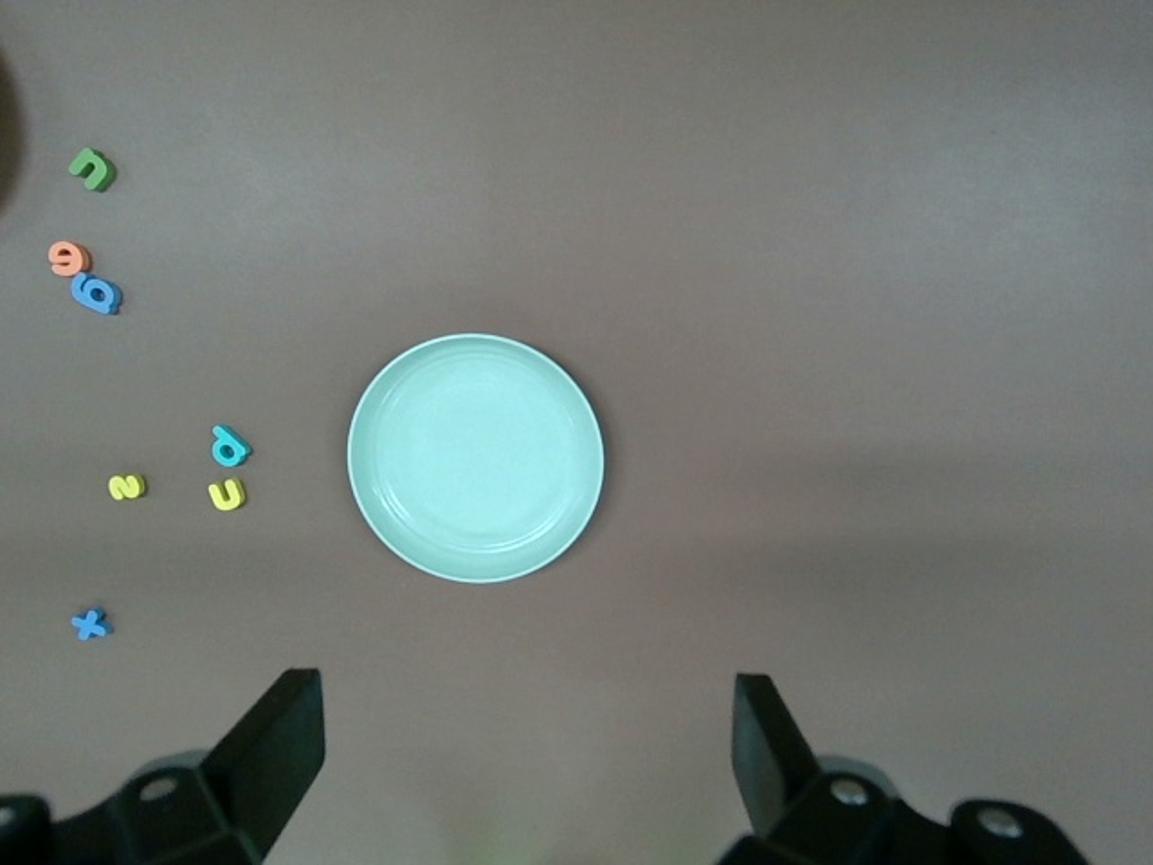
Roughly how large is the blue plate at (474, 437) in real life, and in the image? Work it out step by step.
Physical size ≈ 19.8 cm
Edges: (348, 457), (602, 457)
Apparent size = 602 − 348 = 254 px
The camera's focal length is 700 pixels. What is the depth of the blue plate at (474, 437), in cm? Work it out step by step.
Distance from the camera = focal length × physical size ÷ apparent size = 700 × 19.8 ÷ 254 = 54.6 cm
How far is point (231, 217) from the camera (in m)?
0.531
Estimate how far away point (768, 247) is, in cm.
53.4
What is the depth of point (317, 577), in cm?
58.9
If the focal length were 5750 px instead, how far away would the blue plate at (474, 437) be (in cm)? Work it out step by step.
Distance from the camera = focal length × physical size ÷ apparent size = 5750 × 19.8 ÷ 254 = 448.2 cm
